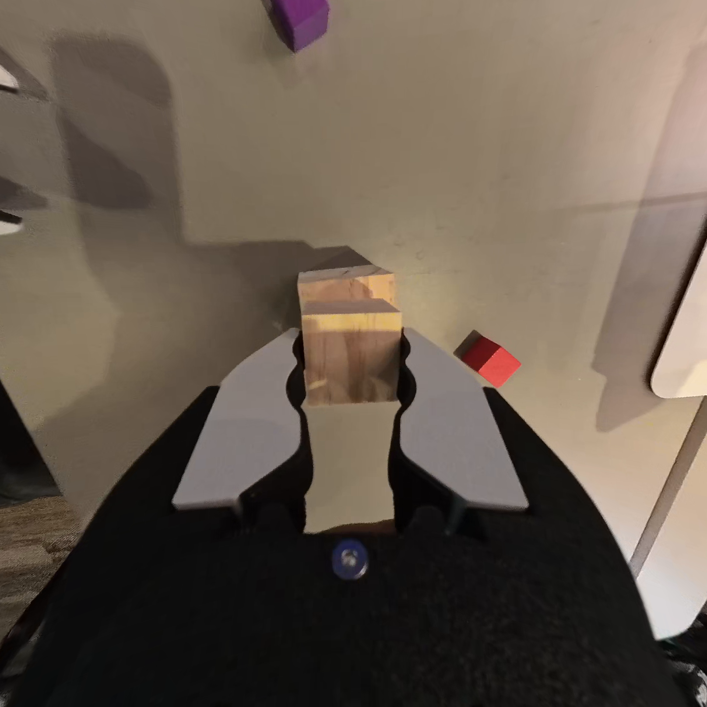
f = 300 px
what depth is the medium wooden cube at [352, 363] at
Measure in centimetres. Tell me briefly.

The depth of the medium wooden cube at [352, 363] is 11.9 cm.

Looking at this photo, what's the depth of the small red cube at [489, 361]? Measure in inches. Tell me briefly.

The estimated depth of the small red cube at [489, 361] from the camera is 8.4 in.

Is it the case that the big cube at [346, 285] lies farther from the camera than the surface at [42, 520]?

Nope

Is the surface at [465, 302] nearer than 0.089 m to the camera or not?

Nope

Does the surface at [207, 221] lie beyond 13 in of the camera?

Nope

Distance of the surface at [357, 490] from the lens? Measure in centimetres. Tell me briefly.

Seen from the camera, the surface at [357, 490] lies at a depth of 27.2 cm.

